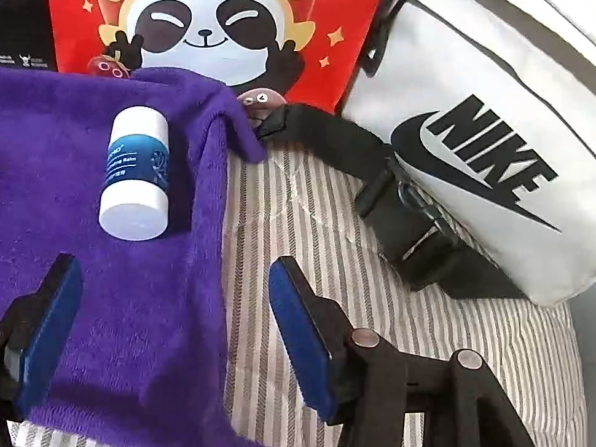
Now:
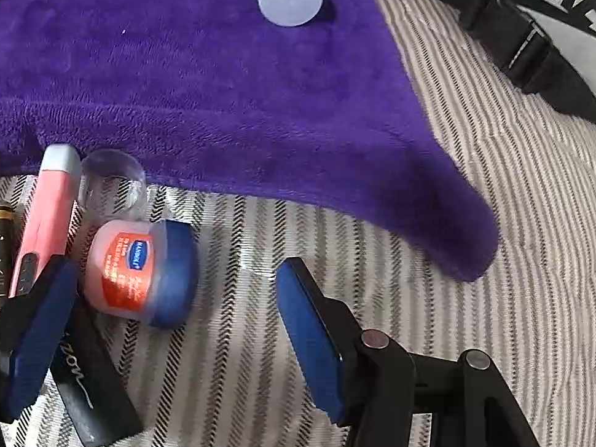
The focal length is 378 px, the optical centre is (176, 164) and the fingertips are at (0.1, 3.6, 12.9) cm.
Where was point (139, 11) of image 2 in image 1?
[2, 204]
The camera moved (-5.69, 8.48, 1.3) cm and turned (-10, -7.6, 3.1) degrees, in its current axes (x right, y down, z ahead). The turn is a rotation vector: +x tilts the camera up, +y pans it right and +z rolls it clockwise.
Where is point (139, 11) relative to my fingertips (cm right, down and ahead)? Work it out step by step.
Same point in image 1: (2, 204)
Lens distortion: too large to triangulate
Depth: about 21.4 cm
Right of the camera: about -2.2 cm
Down from the camera: about -9.3 cm
Offset = (right, down, depth) - fingertips = (-2.2, -9.3, 21.4) - (0.1, 3.6, 12.9) = (-2.3, -12.9, 8.5) cm
Between the fingers? no
